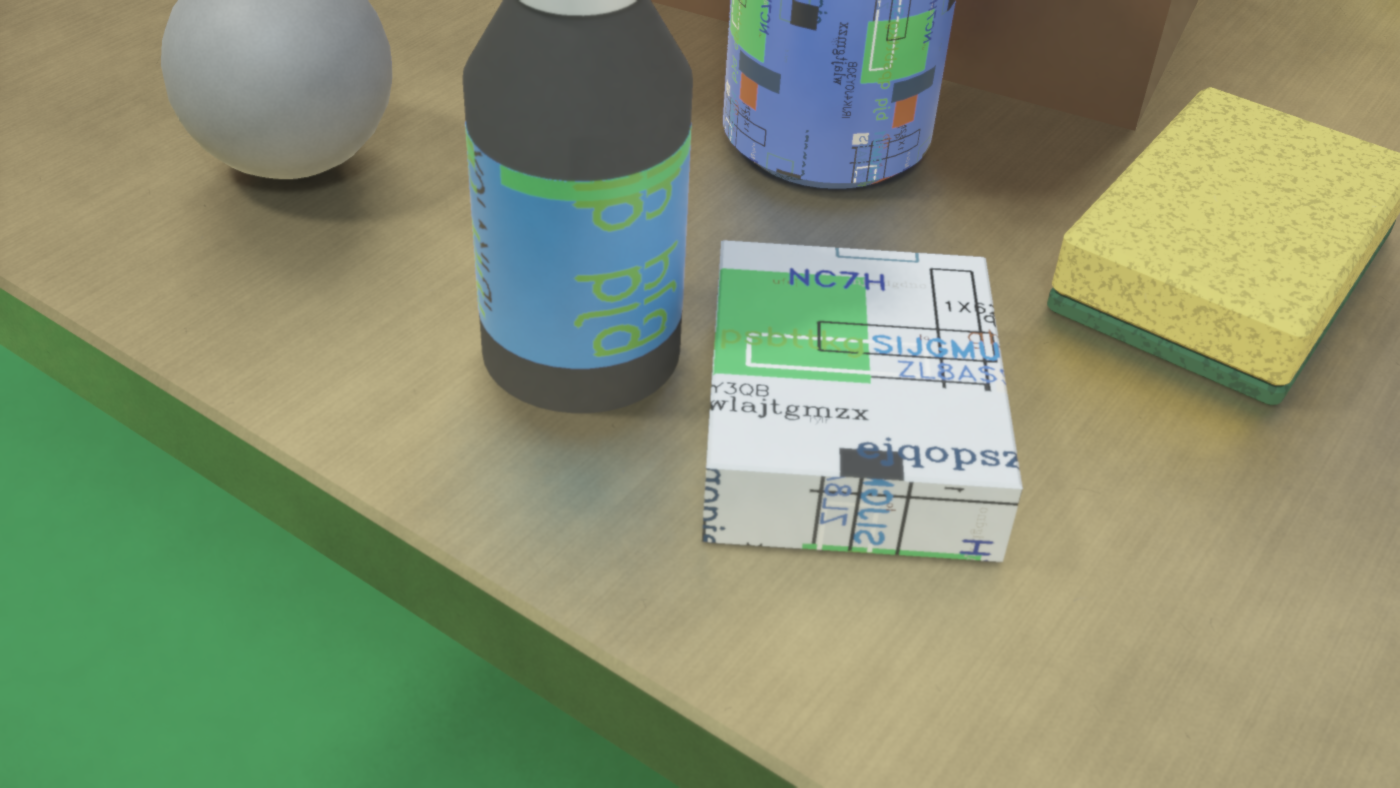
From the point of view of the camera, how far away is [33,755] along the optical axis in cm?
105.8

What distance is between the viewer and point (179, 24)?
0.40m

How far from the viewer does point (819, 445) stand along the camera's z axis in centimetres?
32.8

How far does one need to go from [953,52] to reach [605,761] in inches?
28.07

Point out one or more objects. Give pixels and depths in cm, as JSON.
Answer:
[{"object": "box", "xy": [858, 404], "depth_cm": 33.8}, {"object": "ball", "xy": [277, 80], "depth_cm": 39.6}]

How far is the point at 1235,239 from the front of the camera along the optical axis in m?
0.39

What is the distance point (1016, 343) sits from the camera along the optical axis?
39.8 centimetres

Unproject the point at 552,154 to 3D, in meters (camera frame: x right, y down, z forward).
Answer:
(-0.032, -0.052, 0.319)

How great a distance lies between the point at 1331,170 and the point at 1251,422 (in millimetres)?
92

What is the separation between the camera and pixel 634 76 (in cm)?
31.7

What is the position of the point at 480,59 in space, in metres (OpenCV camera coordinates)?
(-0.048, -0.073, 0.324)

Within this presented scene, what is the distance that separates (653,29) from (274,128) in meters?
0.13

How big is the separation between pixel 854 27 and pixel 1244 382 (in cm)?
14.1

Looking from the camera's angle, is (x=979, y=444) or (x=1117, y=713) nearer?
(x=1117, y=713)

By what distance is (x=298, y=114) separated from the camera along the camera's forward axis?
1.320 ft

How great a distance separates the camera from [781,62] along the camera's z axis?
42.0 cm

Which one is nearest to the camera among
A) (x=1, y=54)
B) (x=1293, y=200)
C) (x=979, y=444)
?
(x=979, y=444)

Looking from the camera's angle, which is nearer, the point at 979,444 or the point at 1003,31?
the point at 979,444
